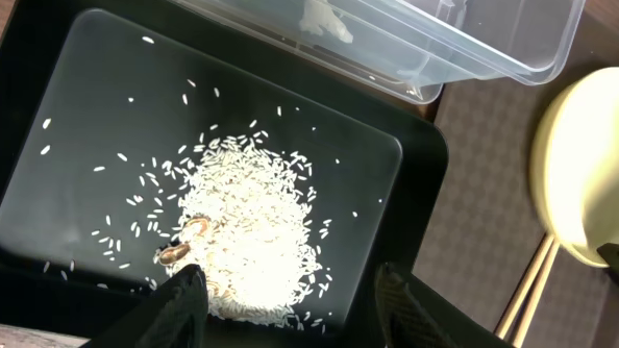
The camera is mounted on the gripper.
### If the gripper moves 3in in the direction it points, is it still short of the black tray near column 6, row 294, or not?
No

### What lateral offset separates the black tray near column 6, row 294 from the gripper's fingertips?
Left by 6.1in

